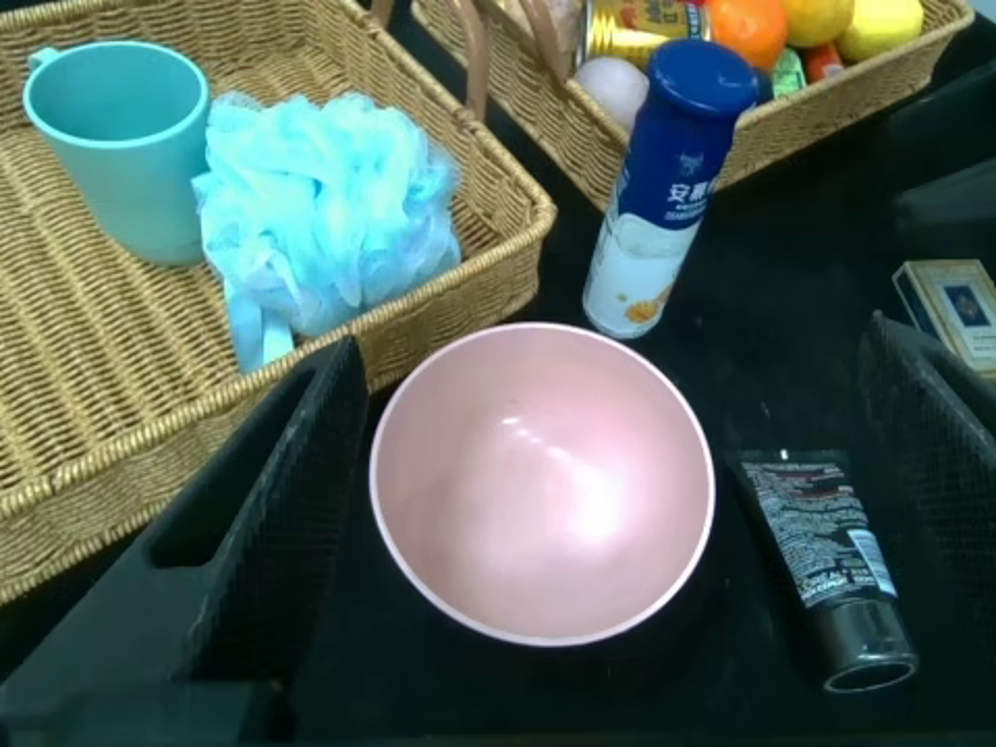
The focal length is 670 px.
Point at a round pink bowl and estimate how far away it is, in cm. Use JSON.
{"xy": [540, 474], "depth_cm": 35.0}
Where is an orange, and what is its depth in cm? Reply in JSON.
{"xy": [812, 30], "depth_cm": 54.2}
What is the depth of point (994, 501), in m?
0.083
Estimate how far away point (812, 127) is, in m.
0.527
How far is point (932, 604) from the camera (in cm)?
35.6
